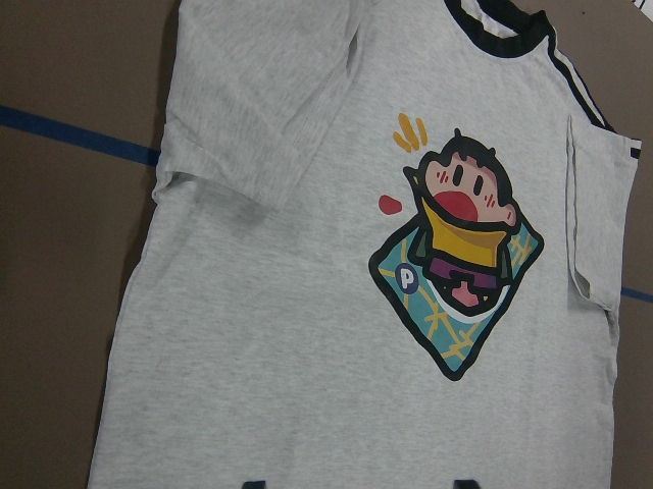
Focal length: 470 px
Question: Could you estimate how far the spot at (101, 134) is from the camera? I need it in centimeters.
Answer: 26.0 centimeters

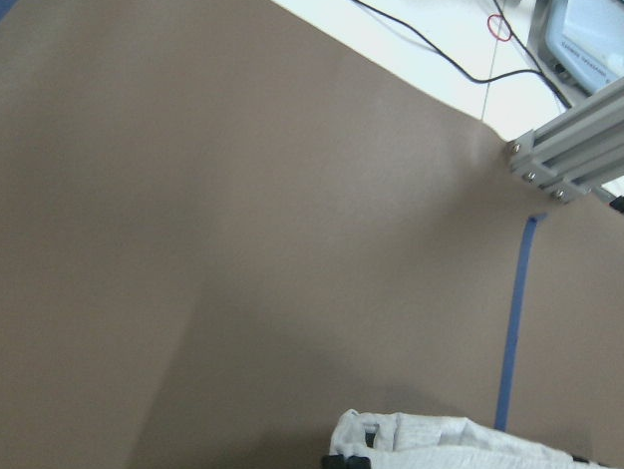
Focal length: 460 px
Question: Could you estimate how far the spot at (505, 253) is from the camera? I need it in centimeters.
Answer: 35.0 centimeters

